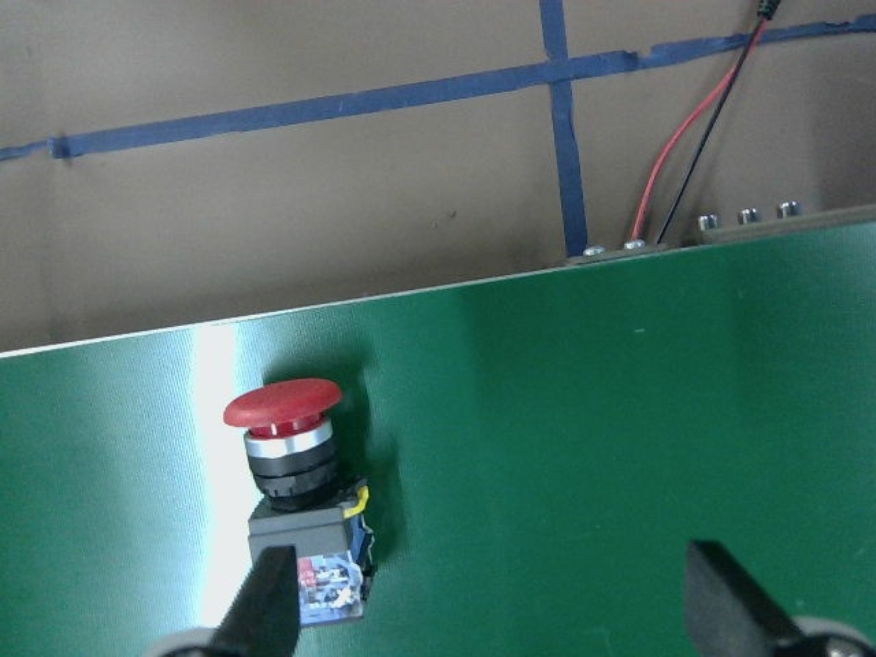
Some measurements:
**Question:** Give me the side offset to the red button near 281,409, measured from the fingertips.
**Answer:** 6.4cm left

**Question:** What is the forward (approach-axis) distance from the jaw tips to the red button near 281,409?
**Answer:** 5.1cm

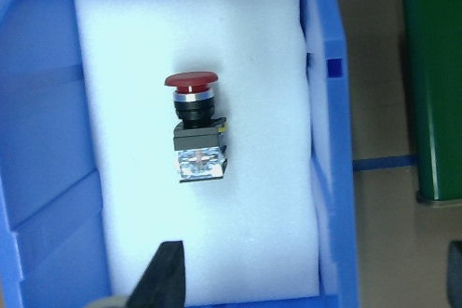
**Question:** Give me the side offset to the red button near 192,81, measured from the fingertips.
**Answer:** 7.9cm left

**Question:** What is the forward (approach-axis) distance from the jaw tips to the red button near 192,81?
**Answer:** 14.5cm

